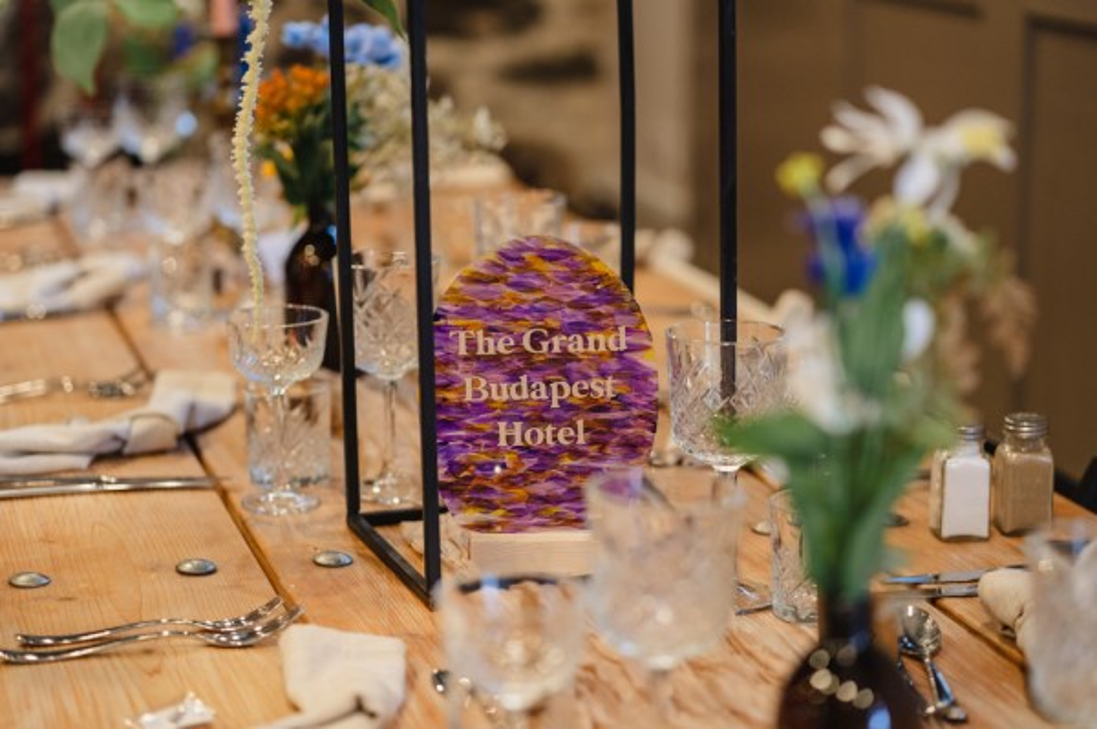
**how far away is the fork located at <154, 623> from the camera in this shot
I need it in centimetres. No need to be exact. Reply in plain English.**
It's roughly 196 cm from the lens.

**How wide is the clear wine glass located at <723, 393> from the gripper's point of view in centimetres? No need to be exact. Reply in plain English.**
Somewhere near 8 cm.

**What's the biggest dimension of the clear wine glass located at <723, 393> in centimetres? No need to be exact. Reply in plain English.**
I make the clear wine glass located at <723, 393> about 21 cm.

